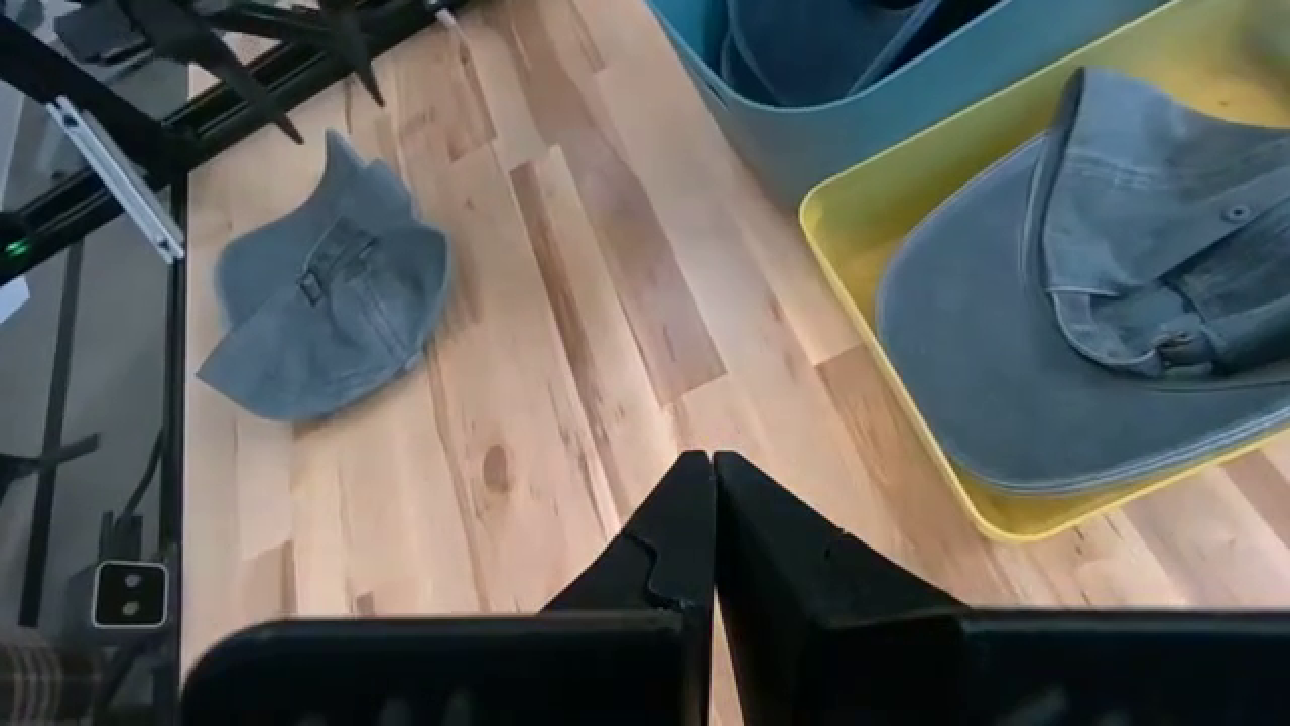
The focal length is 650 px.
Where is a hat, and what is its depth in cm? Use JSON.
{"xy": [1085, 289], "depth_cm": 30.7}
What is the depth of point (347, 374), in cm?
45.5
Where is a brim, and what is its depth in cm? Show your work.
Pixel: (1059, 426)
Opposite edges: (926, 223), (1165, 468)
Size in pixels = sqrt((1165 - 926)^2 + (468 - 223)^2) = 342 px
True size: about 15.2 cm
Depth = focal length * true size / size in pixels = 650 * 15.2 / 342 = 28.9 cm
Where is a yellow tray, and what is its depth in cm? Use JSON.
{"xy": [1206, 47], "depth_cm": 32.7}
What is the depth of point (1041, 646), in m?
0.035
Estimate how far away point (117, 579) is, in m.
0.422
